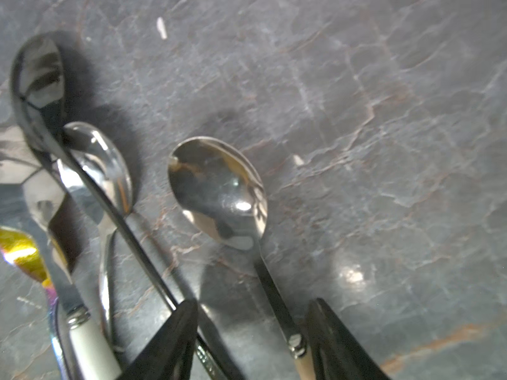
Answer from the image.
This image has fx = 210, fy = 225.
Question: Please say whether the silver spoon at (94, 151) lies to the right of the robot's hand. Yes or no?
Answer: No.

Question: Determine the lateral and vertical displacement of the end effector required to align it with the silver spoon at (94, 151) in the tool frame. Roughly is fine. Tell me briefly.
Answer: The gripper should go 7 centimeters left and 6 centimeters up.

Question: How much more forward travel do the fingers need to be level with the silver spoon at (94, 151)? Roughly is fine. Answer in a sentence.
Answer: Along the gripper's pointing direction, the silver spoon at (94, 151) lies ahead of the fingertips by 3 centimeters.

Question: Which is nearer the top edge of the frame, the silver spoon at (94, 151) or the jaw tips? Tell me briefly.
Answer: The silver spoon at (94, 151) is nearer the top of the frame than the jaw tips.

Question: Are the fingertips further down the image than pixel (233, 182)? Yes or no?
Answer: Yes.

